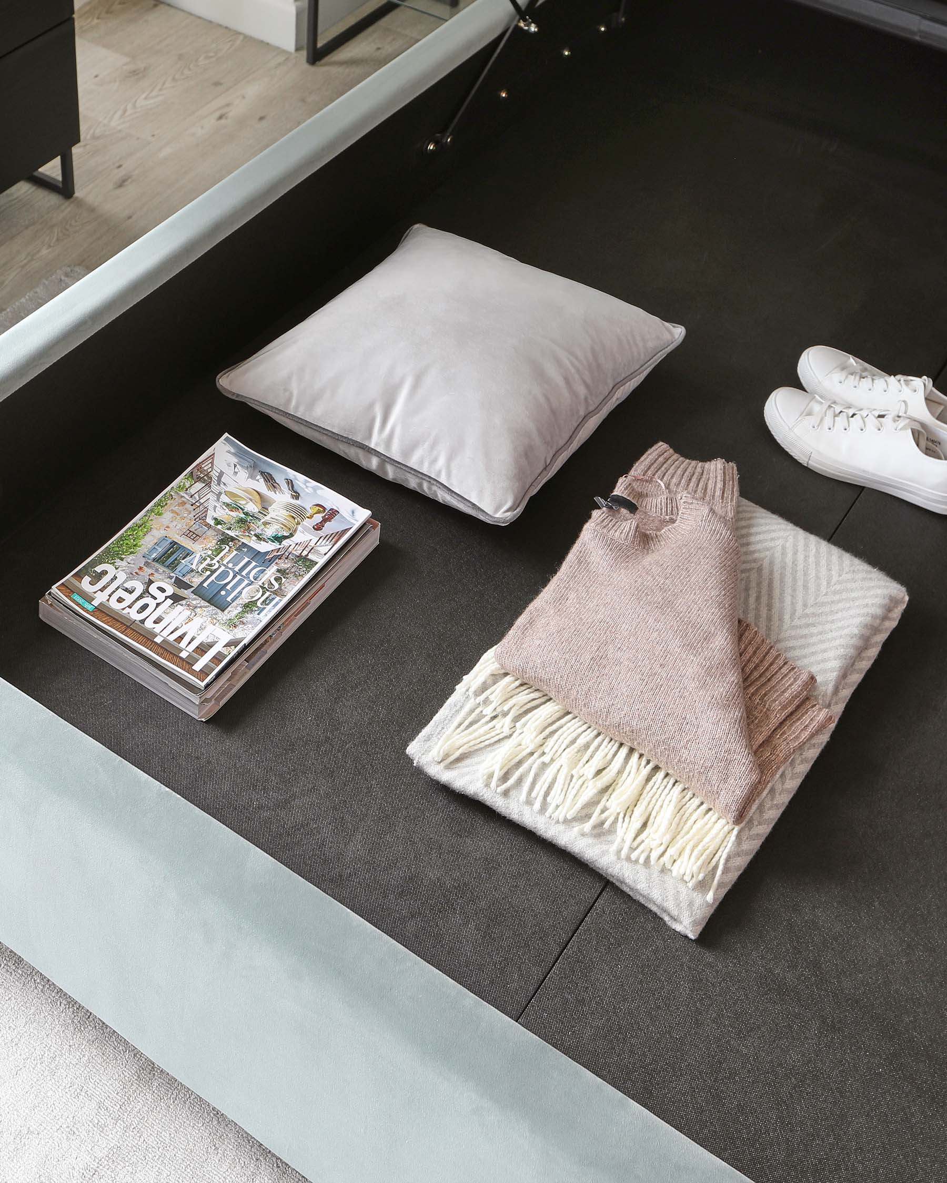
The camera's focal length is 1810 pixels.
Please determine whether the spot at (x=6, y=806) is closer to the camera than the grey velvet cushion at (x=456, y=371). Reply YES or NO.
YES.

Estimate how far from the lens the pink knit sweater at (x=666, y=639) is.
Looking through the camera, the pink knit sweater at (x=666, y=639) is about 172.6 cm away.

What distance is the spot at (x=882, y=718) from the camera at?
The spot at (x=882, y=718) sits 181.8 cm from the camera.

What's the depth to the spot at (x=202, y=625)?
Along the camera's viewing axis, the spot at (x=202, y=625) is 173.7 cm out.

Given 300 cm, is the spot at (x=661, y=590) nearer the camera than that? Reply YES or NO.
YES.

